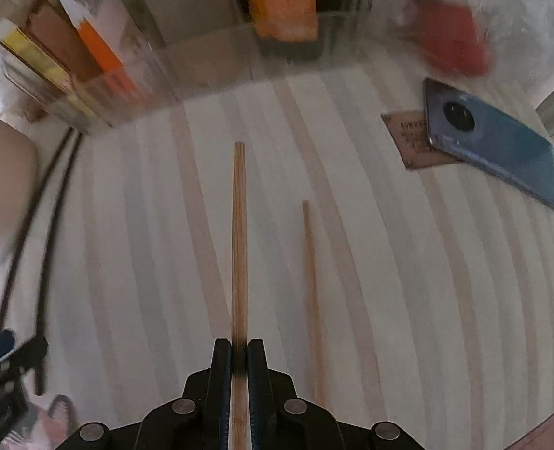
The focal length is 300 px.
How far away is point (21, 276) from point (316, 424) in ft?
0.89

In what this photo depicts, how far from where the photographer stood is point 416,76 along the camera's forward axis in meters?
0.23

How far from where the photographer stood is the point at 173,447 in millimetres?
52

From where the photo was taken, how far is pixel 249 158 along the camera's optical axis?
0.681 feet

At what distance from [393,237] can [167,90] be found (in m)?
0.20

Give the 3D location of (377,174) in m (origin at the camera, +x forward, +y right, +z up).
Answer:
(0.202, 0.071, 0.037)

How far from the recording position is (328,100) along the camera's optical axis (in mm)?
220

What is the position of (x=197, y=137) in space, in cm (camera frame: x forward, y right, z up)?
(21.4, -5.8, 6.8)

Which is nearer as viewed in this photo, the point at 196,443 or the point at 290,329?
the point at 196,443

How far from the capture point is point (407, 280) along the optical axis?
183mm

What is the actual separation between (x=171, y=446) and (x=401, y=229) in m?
0.18

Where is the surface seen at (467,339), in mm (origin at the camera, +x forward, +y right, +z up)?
(171, 141, -75)

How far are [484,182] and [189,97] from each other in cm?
24.9

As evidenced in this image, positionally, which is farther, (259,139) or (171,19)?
(259,139)

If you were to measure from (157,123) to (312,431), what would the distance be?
235 millimetres

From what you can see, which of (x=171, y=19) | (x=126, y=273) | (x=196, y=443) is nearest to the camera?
(x=196, y=443)

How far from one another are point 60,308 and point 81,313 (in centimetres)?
2.4

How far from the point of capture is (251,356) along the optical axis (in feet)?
0.33

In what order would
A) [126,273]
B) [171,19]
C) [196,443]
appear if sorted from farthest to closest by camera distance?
[126,273] > [171,19] > [196,443]

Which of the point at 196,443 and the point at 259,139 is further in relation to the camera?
the point at 259,139

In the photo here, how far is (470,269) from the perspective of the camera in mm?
184

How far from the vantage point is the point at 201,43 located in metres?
0.17

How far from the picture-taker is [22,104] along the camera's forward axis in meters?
0.21
